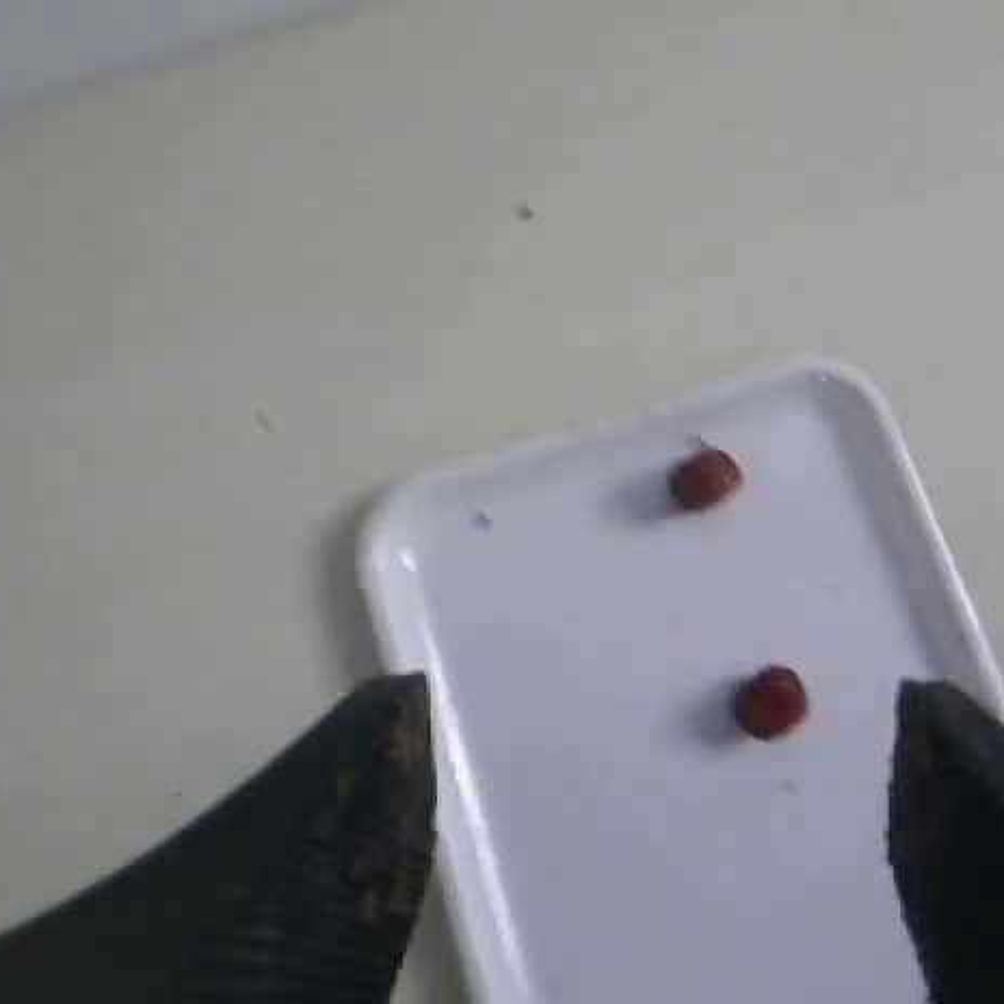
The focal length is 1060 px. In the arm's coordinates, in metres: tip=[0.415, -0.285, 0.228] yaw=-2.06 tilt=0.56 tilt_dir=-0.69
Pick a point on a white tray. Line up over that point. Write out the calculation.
White tray: at (663, 877)
Spot straight below the gripper: (574, 697)
Error right in the picture ≈ 0.030 m
Error up in the picture ≈ -0.058 m
Picture right, in the arm's axes = (cos(yaw), sin(yaw)) = (cos(-2.06), sin(-2.06)) = (-0.470, -0.883)
Picture up, in the arm's axes = (-sin(yaw), cos(yaw)) = (0.883, -0.470)
Move = error right × picture right + error up × picture up = 0.030 × (-0.470, -0.883) + (-0.058) × (0.883, -0.470) = (-0.065, 0.001) m
Goal = tip + move = (0.415, -0.285) + (-0.065, 0.001) = (0.350, -0.284) m
Length of the move = √((-0.065)² + 0.001²) = 0.065 m
Lined up before the move (within 0.02 m)? 0.065 ≥ 0.02, so no
